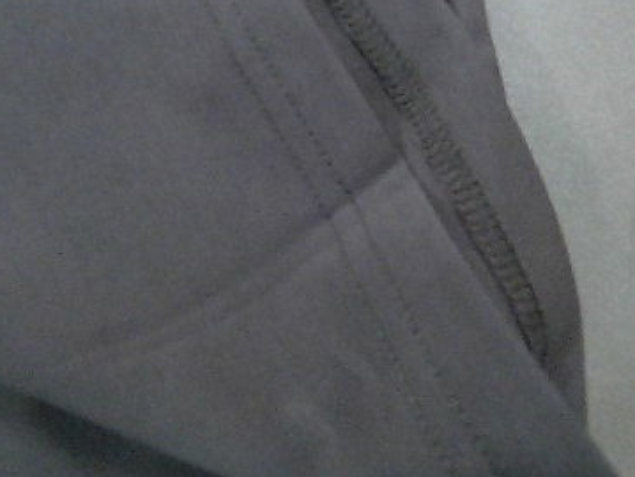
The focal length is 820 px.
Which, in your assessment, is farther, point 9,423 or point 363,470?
point 9,423

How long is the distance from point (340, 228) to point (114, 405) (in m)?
0.059

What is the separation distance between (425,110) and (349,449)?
70mm

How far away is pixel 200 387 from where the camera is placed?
16.6 cm

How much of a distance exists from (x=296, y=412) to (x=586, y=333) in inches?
2.32

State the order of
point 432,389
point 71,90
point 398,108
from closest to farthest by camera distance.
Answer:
point 432,389 → point 398,108 → point 71,90

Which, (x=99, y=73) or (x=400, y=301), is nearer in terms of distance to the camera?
(x=400, y=301)

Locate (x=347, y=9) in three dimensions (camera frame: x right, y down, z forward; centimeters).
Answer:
(0.7, -5.1, 17.9)

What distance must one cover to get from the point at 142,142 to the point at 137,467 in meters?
0.071

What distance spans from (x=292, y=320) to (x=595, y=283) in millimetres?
61

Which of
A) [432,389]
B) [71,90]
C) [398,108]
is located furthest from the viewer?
[71,90]

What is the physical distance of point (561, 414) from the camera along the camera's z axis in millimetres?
146

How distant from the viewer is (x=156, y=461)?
173 mm

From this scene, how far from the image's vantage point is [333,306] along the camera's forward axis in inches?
6.44

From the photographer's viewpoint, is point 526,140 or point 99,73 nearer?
point 526,140

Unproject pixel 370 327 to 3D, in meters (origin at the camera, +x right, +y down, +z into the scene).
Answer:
(0.010, 0.017, 0.159)

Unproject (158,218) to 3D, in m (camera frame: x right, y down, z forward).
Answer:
(-0.035, -0.005, 0.182)

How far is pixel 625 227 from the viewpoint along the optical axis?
164 millimetres

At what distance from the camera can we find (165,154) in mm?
184

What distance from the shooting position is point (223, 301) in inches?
6.80

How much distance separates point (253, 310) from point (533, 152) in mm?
67

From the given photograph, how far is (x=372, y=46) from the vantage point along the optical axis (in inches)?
6.94

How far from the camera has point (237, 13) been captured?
184 millimetres
